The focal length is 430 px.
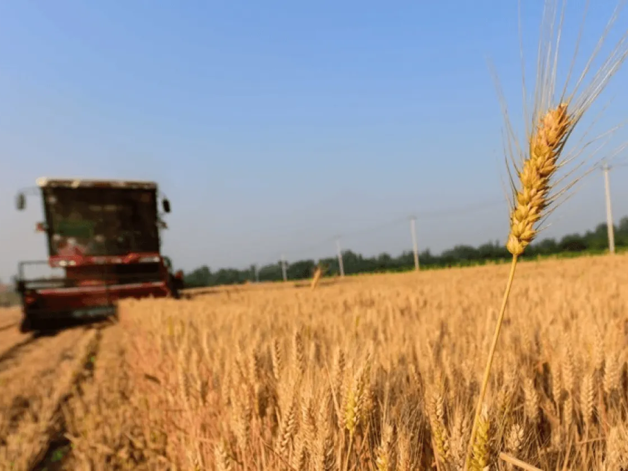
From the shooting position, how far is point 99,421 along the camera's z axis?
9.21ft

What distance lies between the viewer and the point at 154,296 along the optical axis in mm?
9038

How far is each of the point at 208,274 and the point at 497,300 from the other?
2141cm

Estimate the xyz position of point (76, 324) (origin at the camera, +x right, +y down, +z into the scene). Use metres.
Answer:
(-4.88, 1.85, 9.26)

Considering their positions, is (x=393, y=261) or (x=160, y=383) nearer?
(x=160, y=383)

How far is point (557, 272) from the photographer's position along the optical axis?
8.79 m

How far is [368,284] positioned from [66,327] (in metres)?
6.41

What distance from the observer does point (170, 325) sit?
2.87 meters

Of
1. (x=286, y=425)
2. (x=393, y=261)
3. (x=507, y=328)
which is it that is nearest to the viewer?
(x=286, y=425)

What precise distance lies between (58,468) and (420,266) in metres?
32.9

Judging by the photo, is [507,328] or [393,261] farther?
[393,261]

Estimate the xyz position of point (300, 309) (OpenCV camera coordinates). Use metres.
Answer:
(-0.11, 0.62, 3.65)

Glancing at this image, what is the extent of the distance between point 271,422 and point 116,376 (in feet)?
11.0

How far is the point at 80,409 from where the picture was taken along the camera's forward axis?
3123mm

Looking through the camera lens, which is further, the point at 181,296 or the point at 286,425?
the point at 181,296

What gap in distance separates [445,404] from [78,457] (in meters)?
2.26

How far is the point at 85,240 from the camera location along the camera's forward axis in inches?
370

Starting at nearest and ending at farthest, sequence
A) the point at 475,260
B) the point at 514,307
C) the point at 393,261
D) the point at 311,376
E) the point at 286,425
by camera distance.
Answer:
the point at 286,425, the point at 311,376, the point at 514,307, the point at 475,260, the point at 393,261

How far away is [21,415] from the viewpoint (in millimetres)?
3306

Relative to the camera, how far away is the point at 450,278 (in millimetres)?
10203

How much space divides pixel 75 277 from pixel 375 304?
7358 millimetres

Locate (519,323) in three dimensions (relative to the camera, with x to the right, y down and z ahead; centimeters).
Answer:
(94, 41, 192)

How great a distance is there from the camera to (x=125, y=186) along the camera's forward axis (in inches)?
373
